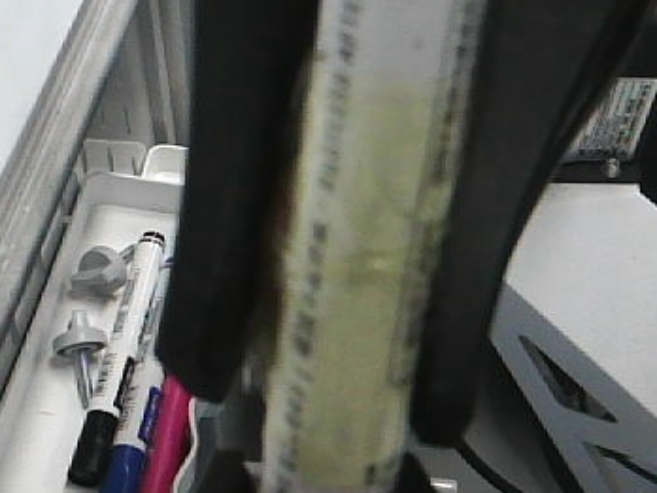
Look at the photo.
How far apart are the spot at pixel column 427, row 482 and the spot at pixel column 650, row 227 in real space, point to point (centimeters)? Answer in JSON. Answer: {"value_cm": 37.9}
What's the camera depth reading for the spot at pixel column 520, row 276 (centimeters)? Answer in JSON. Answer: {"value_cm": 44.1}
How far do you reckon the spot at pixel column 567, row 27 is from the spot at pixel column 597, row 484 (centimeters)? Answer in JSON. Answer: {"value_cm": 44.9}
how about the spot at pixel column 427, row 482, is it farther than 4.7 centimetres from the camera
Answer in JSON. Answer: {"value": true}
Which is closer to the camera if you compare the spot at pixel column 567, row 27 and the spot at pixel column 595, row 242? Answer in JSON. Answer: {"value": "spot at pixel column 567, row 27"}
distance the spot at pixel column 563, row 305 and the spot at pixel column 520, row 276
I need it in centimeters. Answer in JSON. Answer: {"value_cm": 2.4}
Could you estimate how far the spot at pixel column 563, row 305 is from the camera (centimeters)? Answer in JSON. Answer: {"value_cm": 43.9}
